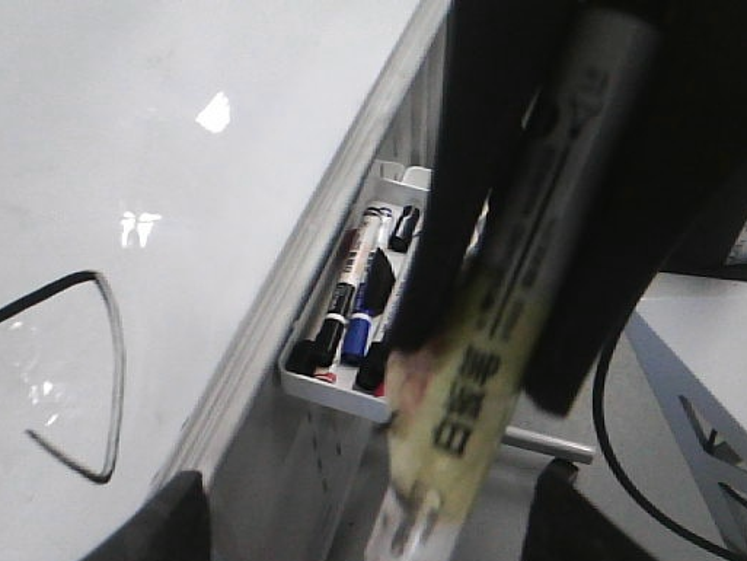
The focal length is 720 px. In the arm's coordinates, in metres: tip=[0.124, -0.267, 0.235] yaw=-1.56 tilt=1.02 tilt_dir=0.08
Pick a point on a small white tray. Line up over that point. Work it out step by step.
Small white tray: pixel (341, 382)
Where the gripper would land: (370, 542)
Error right in the picture ≈ -0.042 m
Error up in the picture ≈ 0.214 m
Picture right, in the arm's axes = (cos(yaw), sin(yaw)) = (cos(-1.56), sin(-1.56)) = (0.011, -1.000)
Picture up, in the arm's axes = (-sin(yaw), cos(yaw)) = (1.000, 0.011)
Move = error right × picture right + error up × picture up = -0.042 × (0.011, -1.000) + 0.214 × (1.000, 0.011) = (0.214, 0.044) m
Goal = tip + move = (0.124, -0.267) + (0.214, 0.044) = (0.338, -0.223) m
Distance to move = √(0.214² + 0.044²) = 0.218 m
Lined up before moving (within 0.02 m)? 0.218 ≥ 0.02, so no
